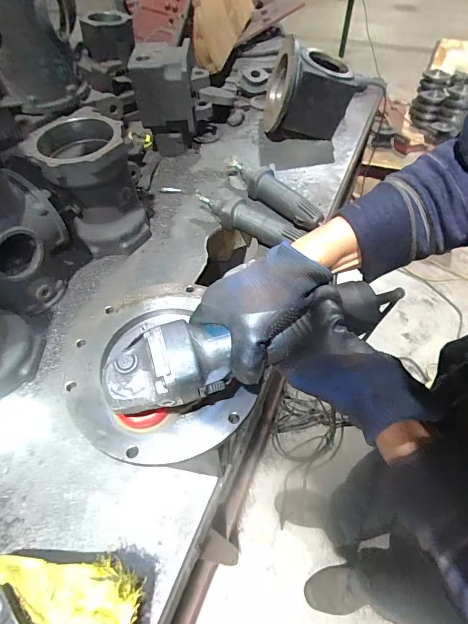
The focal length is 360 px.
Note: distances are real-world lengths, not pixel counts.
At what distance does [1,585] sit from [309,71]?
110.1 cm

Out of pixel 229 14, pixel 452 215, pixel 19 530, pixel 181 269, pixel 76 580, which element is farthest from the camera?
pixel 229 14

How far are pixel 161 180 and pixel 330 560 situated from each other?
1.150 meters

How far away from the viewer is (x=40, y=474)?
0.537m

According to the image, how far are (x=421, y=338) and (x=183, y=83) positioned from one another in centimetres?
122.6

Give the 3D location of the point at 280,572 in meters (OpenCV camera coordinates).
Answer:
(0.132, 0.745, 1.037)

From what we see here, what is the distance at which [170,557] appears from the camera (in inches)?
18.89

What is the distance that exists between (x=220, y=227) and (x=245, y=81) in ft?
1.911

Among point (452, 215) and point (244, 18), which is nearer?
point (452, 215)

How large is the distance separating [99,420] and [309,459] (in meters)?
0.964

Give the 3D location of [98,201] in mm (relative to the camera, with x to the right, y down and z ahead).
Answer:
(-264, -216, 708)

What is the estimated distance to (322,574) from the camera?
101.9 centimetres

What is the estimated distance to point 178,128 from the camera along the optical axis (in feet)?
3.063

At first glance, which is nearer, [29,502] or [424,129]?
[29,502]

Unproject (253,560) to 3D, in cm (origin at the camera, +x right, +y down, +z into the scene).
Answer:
(5.7, 72.2, 105.4)

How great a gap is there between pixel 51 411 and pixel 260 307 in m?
0.468

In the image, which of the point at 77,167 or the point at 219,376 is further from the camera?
the point at 77,167

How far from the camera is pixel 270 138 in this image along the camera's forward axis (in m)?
1.006

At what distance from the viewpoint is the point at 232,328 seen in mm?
312

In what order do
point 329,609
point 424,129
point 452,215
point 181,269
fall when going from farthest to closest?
point 424,129 → point 329,609 → point 181,269 → point 452,215

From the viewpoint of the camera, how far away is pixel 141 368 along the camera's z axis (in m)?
0.329

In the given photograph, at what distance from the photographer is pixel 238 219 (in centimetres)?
78.5

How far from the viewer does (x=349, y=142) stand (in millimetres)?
1002
